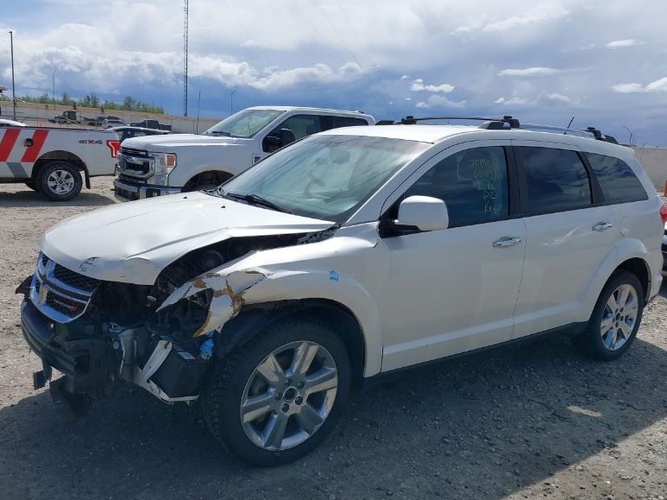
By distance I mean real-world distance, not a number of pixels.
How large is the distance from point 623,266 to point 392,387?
2.25 metres

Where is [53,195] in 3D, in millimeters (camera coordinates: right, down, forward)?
(-5698, -1105, 12953)

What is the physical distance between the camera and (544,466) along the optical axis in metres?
3.60

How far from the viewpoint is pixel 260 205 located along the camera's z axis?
13.2ft

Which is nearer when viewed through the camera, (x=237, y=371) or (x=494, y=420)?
(x=237, y=371)

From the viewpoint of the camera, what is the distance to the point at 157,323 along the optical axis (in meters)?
3.17

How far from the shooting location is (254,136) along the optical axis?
9.81 meters

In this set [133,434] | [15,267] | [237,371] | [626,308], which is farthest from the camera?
[15,267]

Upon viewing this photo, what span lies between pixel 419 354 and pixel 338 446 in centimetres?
72

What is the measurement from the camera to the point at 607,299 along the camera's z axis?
5029 mm

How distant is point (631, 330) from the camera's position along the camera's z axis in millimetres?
5359

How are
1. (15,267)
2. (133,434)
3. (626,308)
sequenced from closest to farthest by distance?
(133,434), (626,308), (15,267)

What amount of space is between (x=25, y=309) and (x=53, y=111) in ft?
185

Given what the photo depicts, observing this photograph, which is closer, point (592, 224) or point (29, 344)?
point (29, 344)

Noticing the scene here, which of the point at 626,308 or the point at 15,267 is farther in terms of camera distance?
the point at 15,267

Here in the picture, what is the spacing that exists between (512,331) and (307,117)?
659cm

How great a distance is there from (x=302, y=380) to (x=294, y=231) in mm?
801

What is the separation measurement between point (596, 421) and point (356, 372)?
1.76 meters

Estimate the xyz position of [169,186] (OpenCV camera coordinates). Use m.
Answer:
(-2.32, -0.90, 9.00)

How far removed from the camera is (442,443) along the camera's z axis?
12.4ft

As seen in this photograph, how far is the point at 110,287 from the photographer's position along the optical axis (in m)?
3.28

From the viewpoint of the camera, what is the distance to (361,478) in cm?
336

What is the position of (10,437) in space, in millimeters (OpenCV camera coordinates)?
(-1819, 1055, 3595)
